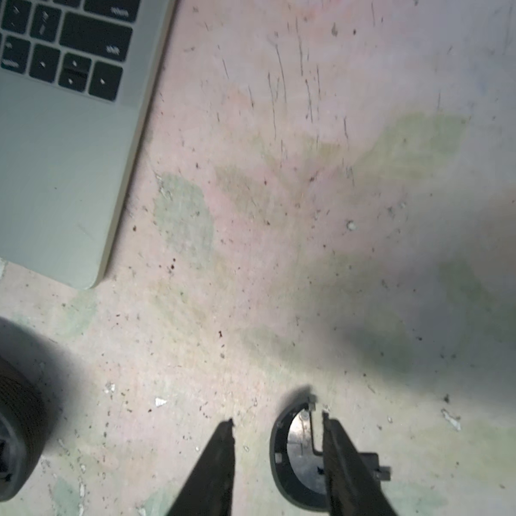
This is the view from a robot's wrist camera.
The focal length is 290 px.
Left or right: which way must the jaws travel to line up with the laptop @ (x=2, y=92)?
left
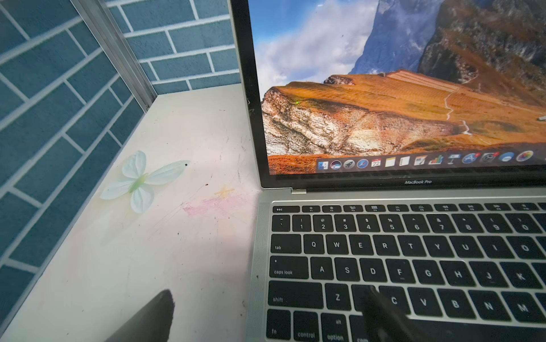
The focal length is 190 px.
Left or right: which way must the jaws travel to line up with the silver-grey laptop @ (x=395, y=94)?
right
